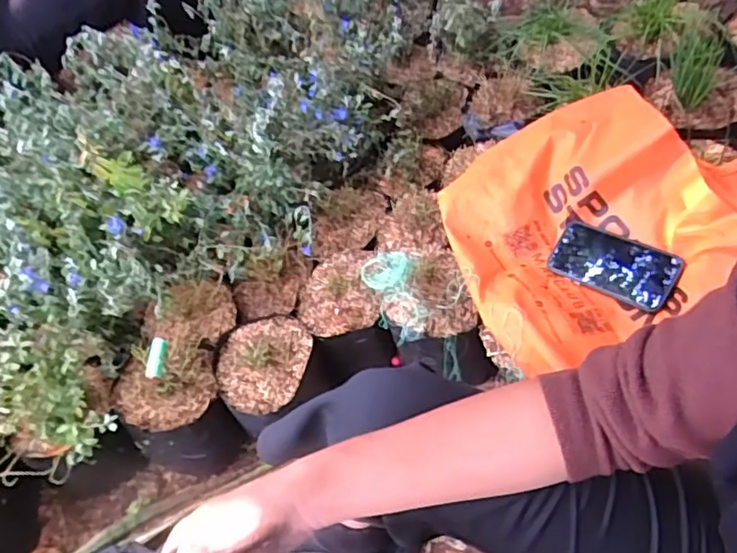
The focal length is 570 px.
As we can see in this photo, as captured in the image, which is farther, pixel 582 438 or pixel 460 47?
pixel 460 47

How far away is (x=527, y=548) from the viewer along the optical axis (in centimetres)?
43.3

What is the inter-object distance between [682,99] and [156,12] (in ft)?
3.03

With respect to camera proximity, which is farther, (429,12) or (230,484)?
(429,12)

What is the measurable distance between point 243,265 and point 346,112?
0.31 meters

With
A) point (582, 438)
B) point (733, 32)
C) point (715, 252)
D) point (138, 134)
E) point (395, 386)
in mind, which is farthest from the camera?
point (138, 134)

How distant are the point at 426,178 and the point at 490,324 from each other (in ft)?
1.23

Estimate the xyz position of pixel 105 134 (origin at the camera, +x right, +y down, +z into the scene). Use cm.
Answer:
(-44.5, -24.0, 98.3)

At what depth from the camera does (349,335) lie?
0.83 metres

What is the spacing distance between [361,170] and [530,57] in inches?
13.77

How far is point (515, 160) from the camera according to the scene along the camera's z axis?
790 mm

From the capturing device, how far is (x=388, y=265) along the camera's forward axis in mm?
800

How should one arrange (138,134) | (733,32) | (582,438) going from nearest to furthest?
(582,438), (733,32), (138,134)

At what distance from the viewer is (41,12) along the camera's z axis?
1110mm

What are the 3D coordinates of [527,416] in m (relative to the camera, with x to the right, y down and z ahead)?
(0.106, 0.093, 0.378)

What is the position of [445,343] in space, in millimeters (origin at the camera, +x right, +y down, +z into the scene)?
(105, 90, 771)

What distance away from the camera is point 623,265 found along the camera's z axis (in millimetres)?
699

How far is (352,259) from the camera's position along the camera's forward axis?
89.6cm

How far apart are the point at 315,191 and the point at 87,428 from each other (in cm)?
45.4

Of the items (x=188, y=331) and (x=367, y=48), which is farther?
(x=367, y=48)

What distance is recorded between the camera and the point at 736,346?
0.943 ft

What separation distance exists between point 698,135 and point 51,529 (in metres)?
1.11

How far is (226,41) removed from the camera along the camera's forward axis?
116.4 centimetres
